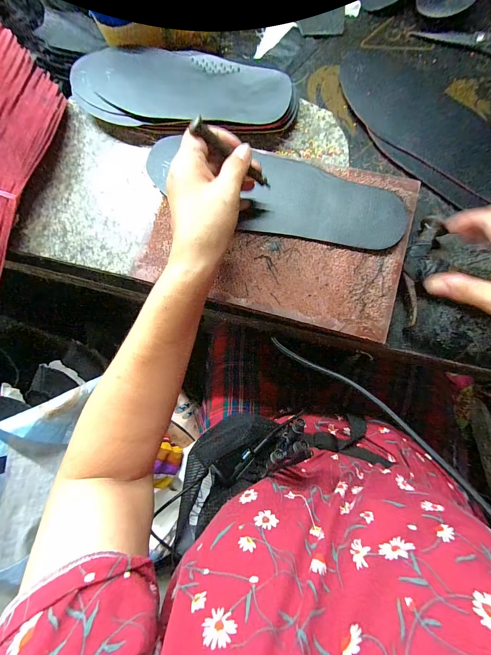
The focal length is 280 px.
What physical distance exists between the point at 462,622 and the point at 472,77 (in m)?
0.543

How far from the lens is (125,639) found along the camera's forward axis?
6.08 inches

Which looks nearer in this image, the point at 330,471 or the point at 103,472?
the point at 103,472

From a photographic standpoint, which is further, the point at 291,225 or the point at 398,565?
the point at 291,225

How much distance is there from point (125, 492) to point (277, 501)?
0.135m

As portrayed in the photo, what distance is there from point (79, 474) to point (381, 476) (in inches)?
10.85

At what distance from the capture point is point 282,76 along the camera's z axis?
31.5 centimetres

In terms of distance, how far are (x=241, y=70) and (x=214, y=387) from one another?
454 millimetres

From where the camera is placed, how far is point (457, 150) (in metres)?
0.338

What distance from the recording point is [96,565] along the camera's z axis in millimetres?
177

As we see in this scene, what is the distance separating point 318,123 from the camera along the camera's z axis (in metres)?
0.346

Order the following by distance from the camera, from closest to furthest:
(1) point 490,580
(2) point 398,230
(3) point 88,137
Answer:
1. (1) point 490,580
2. (2) point 398,230
3. (3) point 88,137

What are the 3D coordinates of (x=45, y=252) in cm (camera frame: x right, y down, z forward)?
(-25.0, -9.4, 35.4)

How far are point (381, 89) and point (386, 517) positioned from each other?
1.571 ft

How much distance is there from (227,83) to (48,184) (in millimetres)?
256

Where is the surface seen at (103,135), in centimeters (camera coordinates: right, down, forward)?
(-18.7, -25.3, 37.3)

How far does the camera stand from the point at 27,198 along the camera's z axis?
1.180ft

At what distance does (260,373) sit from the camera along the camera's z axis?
0.506m

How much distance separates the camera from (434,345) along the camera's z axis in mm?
314

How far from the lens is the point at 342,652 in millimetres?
148

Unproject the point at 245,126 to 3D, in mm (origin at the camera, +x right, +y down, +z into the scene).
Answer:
(0, -224, 316)

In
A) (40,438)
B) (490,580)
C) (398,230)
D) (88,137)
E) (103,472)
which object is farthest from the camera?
(40,438)
